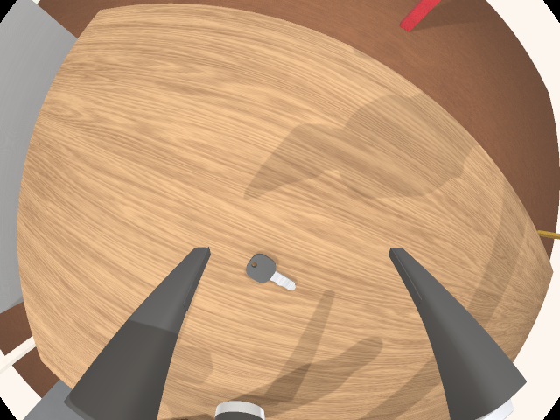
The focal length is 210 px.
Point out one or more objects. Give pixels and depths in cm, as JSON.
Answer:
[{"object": "key", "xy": [267, 272], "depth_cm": 14.0}]

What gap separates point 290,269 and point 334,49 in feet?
0.595

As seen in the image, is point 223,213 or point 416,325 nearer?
point 223,213

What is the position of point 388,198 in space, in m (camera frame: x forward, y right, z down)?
(0.147, 0.084, -0.009)

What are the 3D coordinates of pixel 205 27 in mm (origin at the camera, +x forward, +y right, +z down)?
(124, -65, -158)

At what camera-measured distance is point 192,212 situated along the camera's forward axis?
136 millimetres

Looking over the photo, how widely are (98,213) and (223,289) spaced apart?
0.123 m

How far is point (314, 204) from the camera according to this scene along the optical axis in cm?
14.3

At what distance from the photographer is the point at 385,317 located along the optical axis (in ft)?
0.510

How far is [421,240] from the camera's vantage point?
153mm

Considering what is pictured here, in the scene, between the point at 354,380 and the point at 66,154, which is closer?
the point at 66,154

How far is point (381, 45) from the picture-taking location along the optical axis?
0.752 metres

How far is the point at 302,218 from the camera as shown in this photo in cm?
14.2

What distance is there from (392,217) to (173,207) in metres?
0.164

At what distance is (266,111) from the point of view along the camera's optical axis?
13.5cm

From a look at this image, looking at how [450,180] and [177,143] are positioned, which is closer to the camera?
[177,143]

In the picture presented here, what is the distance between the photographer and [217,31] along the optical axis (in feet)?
0.413
